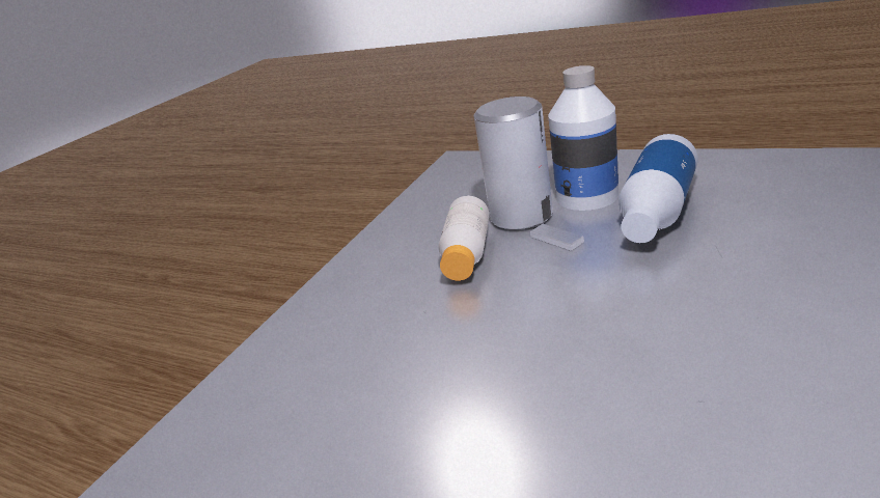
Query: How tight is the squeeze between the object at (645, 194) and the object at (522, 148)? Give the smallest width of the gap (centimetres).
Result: 7cm.
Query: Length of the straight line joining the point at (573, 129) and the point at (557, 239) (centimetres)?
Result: 11cm.
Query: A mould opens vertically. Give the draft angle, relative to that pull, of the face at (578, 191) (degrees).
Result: 0°.
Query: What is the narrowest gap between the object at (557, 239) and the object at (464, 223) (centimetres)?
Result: 4cm.
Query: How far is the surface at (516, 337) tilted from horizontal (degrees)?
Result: 0°.
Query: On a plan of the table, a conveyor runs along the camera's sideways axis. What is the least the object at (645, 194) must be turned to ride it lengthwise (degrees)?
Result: 62°.
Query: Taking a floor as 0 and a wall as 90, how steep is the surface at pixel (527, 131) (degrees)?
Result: 90°.
